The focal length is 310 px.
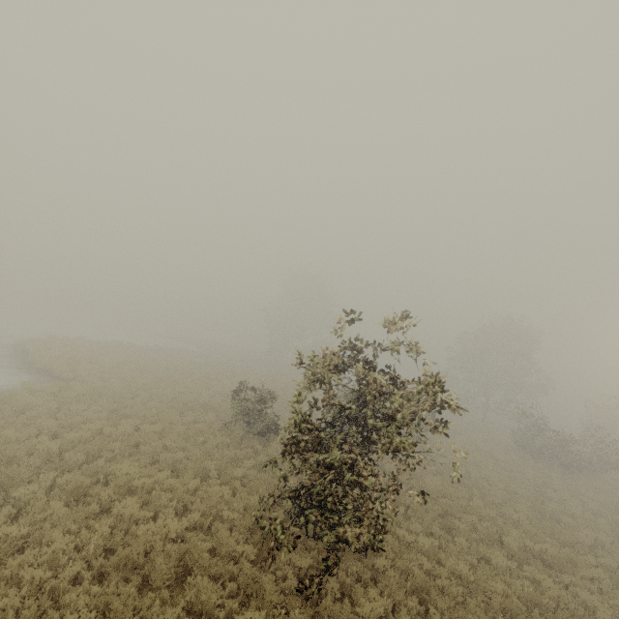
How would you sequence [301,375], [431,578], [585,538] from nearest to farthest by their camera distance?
[431,578]
[585,538]
[301,375]

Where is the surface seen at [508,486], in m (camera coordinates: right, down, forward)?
(11.55, 10.31, 17.98)

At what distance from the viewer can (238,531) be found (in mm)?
8836

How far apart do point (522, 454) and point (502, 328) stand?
1683 centimetres

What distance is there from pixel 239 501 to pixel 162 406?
9045 millimetres

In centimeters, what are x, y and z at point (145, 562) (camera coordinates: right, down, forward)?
(-378, 583, 714)

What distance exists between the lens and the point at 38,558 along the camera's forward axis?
6.20 meters

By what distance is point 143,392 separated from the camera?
62.2 ft

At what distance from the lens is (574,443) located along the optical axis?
2488 centimetres

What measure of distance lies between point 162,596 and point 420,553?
7.08m

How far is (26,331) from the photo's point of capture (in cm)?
3262

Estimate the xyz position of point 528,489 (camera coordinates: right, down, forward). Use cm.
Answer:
(1222, 1006, 1727)

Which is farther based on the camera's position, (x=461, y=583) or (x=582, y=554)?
(x=582, y=554)

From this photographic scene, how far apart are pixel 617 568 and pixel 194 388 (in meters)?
24.1

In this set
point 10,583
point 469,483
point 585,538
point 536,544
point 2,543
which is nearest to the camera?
point 10,583

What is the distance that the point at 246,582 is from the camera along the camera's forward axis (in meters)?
7.16

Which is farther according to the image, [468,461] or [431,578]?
[468,461]

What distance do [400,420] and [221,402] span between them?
17.9 metres

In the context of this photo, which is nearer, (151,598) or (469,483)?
(151,598)

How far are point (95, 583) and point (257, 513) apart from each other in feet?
11.7

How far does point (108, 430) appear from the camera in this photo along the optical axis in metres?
12.4

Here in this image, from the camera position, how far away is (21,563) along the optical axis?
6.03m

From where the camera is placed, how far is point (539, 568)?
411 inches
